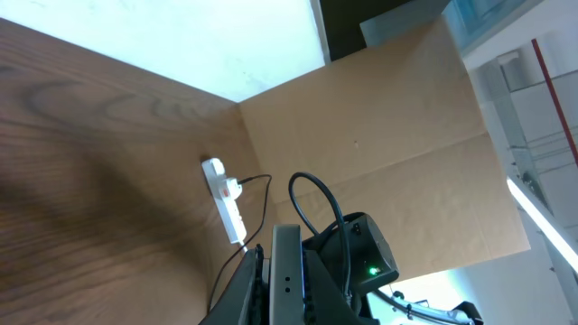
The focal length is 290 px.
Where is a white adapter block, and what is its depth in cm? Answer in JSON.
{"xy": [226, 189], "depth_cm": 68.4}
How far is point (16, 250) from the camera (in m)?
0.284
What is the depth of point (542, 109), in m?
2.598
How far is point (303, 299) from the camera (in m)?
0.074
